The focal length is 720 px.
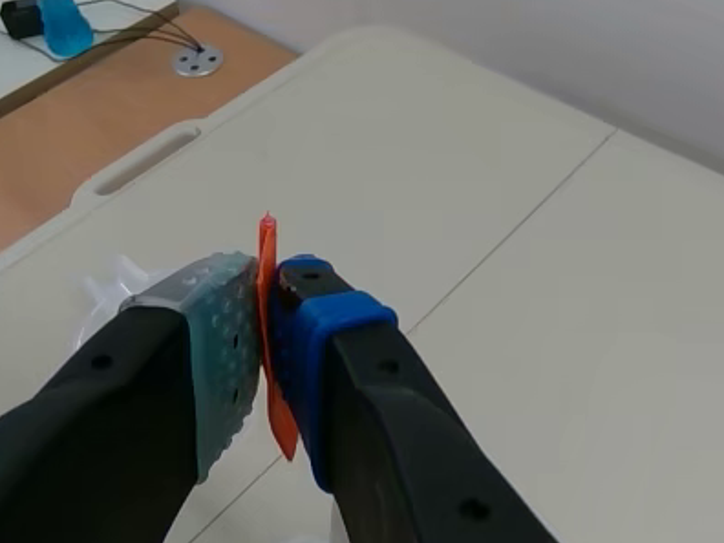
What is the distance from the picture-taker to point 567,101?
0.749 metres

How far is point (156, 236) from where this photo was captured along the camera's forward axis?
52.3cm

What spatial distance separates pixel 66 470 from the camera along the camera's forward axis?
0.240ft

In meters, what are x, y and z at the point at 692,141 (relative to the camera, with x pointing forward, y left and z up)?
(0.683, -0.312, 0.123)

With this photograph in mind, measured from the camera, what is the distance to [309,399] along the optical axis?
10.5cm

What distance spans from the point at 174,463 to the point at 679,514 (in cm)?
36.1

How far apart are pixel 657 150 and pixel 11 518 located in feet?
1.869

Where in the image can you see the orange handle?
(282, 434)

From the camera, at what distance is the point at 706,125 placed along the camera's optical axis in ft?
2.171

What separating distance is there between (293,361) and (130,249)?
43.5 centimetres

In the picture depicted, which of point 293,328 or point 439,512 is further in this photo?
point 293,328

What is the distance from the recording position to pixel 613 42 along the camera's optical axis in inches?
26.40

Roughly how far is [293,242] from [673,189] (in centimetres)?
28.2

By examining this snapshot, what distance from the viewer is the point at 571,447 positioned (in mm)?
411

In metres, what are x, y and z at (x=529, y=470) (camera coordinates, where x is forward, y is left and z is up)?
(0.403, -0.093, -0.111)

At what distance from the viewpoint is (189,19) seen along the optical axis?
109.6 cm

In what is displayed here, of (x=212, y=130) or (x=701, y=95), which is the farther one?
(x=701, y=95)
